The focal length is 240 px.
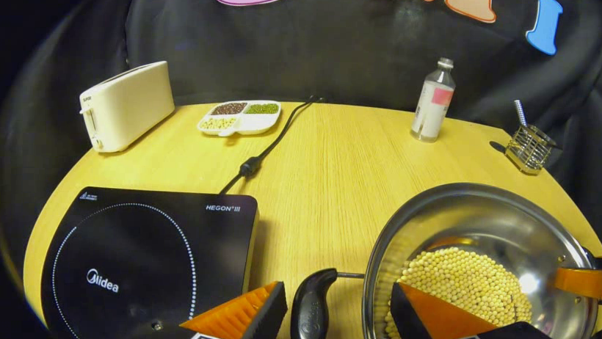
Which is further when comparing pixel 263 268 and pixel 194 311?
pixel 263 268

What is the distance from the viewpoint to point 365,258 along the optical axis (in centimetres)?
20.7

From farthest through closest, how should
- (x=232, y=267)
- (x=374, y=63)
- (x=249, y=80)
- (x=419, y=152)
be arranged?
(x=249, y=80) → (x=374, y=63) → (x=419, y=152) → (x=232, y=267)

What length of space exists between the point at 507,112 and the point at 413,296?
70.7 cm

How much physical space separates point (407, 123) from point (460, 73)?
0.23m

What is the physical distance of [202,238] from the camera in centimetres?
17.5

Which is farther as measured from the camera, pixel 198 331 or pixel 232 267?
pixel 232 267

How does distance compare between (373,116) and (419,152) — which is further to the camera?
(373,116)

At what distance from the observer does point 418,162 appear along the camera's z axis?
34.2 cm

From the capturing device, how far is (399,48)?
443 millimetres

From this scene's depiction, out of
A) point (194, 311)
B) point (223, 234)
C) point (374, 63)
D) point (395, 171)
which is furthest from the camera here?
point (374, 63)

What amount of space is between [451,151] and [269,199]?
34.2cm

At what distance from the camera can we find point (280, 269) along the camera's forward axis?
200mm

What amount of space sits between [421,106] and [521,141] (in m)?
0.25

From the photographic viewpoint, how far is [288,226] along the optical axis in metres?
0.24

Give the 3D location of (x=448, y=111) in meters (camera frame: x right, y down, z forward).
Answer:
(0.379, -0.187, 0.514)

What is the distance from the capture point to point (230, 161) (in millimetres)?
345

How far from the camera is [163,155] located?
37.0 cm

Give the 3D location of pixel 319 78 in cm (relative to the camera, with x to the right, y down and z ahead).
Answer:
(3.7, -25.3, 53.3)

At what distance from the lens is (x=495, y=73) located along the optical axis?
405 millimetres

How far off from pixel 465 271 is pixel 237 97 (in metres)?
0.64

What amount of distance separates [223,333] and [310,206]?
0.20 metres

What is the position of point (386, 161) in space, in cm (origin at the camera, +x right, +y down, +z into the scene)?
(13.0, -1.5, 34.2)
